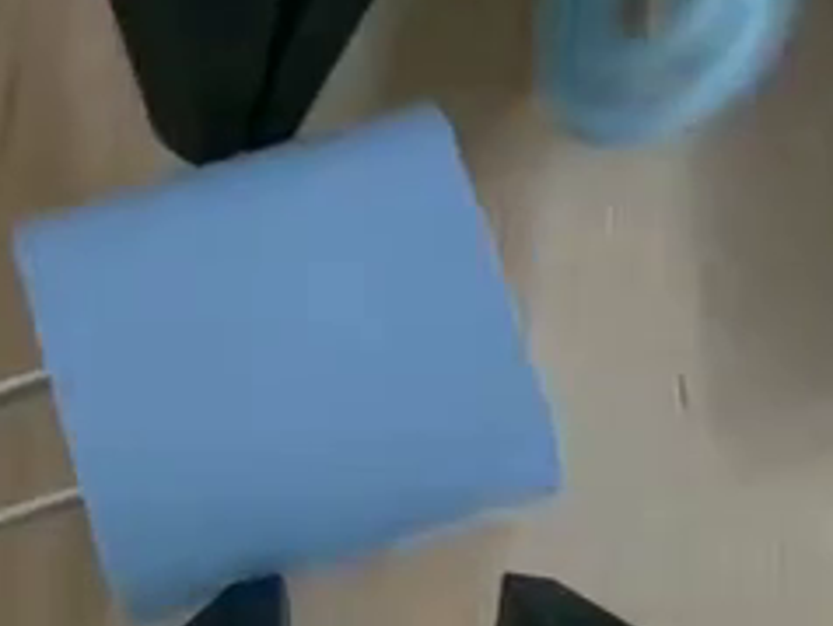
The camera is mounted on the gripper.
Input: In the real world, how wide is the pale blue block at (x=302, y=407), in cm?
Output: Approximately 4.0 centimeters.
